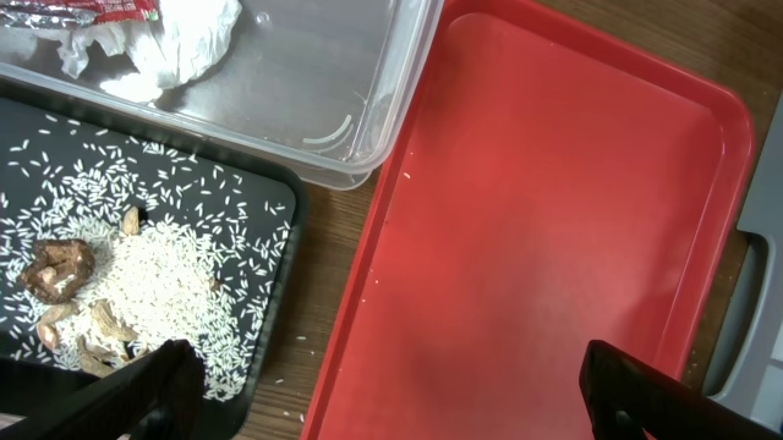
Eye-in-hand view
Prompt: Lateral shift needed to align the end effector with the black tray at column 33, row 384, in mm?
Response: Compared with the fingertips, the black tray at column 33, row 384 sits off to the side by 232 mm left.

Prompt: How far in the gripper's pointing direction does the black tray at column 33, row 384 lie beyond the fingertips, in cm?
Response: Along the tool axis, the black tray at column 33, row 384 sits beyond the tool tip by 11.1 cm.

